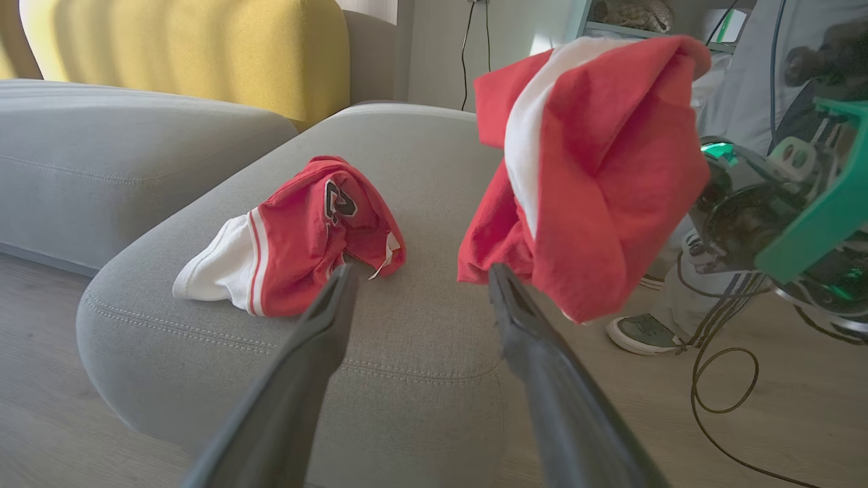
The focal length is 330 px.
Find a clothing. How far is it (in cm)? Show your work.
Pixel: (263, 266)
Edge pixels: (232, 303), (380, 195)
Size in the image = sqrt((380 - 232)^2 + (303 - 195)^2) = 183 px
Physical size ≈ 18.7 cm
Distance from the camera = focal length * physical size / size in the image = 330 * 18.7 / 183 = 33.7 cm
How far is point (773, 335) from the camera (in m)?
0.886
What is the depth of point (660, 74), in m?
0.115
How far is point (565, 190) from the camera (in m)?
0.115
